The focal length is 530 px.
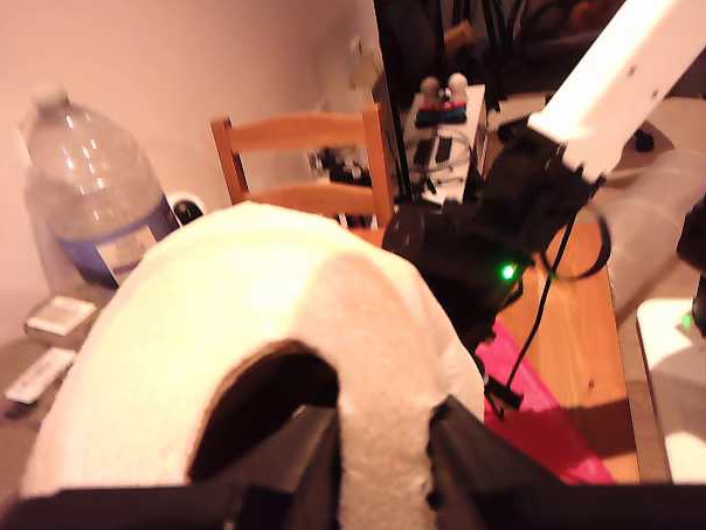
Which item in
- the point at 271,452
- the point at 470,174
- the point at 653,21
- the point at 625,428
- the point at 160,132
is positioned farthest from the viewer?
the point at 470,174

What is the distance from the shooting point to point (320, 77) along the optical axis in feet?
5.155

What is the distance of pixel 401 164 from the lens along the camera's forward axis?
1410 millimetres

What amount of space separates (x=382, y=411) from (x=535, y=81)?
297.6 cm

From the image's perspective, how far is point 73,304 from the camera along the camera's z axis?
2.239ft

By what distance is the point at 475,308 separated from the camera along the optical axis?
43.2 centimetres

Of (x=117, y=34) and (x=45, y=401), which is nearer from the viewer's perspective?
(x=45, y=401)

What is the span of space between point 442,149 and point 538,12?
3.236 ft

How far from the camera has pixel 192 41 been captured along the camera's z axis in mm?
1022

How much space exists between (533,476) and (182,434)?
5.8cm

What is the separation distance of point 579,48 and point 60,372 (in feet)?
7.738

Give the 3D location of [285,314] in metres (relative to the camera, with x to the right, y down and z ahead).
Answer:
(-0.013, 0.010, 0.104)

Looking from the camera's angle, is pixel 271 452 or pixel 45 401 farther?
pixel 45 401

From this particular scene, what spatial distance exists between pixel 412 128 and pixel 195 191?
1.197 m

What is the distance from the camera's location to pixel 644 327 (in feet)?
1.986

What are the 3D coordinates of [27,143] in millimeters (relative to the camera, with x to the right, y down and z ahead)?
(-413, -154, 683)

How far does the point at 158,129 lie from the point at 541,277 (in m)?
0.692

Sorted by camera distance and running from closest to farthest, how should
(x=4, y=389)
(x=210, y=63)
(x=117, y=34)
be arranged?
(x=4, y=389) → (x=117, y=34) → (x=210, y=63)

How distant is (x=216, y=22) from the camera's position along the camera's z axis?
109.2cm

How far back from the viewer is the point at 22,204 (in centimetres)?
70.8

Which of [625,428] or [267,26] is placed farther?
[267,26]

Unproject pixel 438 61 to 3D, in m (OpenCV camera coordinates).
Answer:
(0.397, -0.940, 2.448)

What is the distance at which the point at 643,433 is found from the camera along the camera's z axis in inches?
20.32
